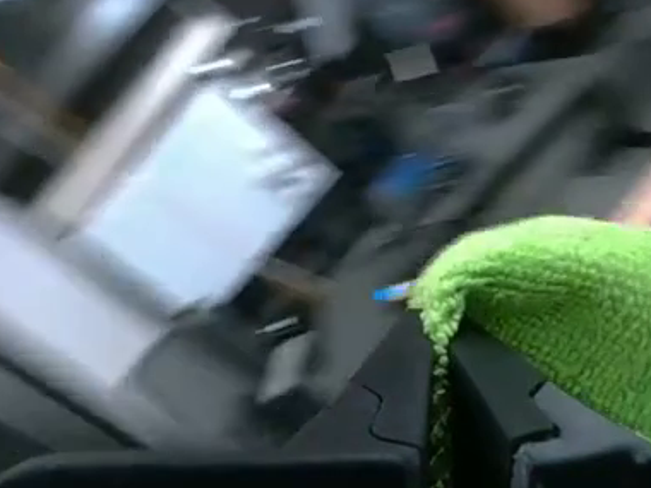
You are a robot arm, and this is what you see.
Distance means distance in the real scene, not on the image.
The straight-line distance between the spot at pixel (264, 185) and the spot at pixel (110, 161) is 0.97 m.
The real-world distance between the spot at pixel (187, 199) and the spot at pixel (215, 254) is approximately 0.38 m.
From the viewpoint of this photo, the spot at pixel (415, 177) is 1.32 m away.
